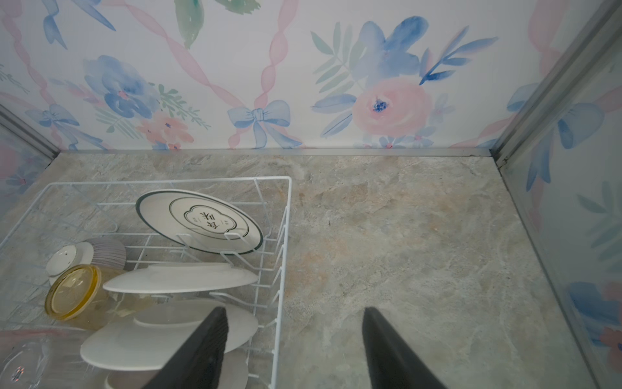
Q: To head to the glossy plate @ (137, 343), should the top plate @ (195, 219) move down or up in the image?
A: down
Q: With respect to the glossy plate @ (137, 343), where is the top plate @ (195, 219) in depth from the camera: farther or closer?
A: farther
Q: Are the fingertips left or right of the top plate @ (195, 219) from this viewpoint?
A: right
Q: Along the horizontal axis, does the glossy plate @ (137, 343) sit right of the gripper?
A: No.
